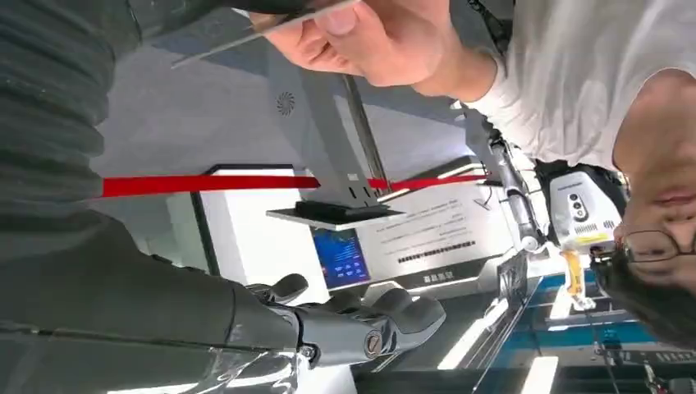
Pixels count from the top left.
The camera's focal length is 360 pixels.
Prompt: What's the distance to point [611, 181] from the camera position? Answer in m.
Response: 1.68 m

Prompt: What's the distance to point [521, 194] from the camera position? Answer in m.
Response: 1.95 m

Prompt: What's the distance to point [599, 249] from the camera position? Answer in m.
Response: 1.68 m

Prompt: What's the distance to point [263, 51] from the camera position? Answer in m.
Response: 1.96 m

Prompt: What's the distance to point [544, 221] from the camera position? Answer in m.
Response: 1.93 m

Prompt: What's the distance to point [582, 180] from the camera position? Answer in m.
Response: 1.65 m

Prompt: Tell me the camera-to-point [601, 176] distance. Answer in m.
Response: 1.66 m

